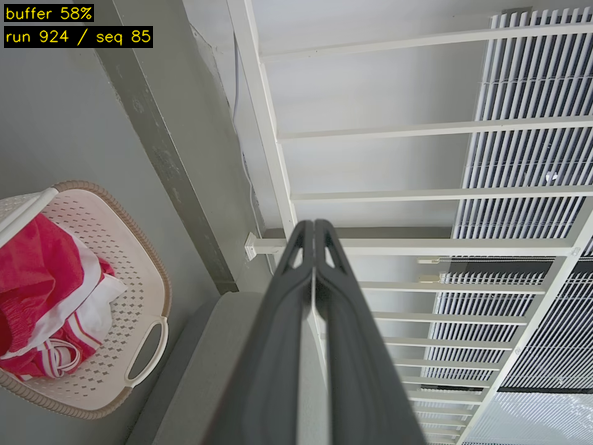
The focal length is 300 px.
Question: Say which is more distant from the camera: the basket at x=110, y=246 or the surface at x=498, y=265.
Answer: the surface at x=498, y=265

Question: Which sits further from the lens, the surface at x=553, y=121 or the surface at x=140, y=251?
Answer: the surface at x=553, y=121

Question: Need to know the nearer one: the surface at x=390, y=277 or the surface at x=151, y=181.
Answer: the surface at x=151, y=181

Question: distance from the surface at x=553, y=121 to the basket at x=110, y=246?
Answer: ~894 mm

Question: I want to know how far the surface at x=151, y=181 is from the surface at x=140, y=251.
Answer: ~252 mm

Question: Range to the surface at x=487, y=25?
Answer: ~695 mm

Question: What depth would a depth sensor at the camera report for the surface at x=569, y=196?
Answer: ~768 mm

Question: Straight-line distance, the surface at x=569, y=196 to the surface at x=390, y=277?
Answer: ~662 mm

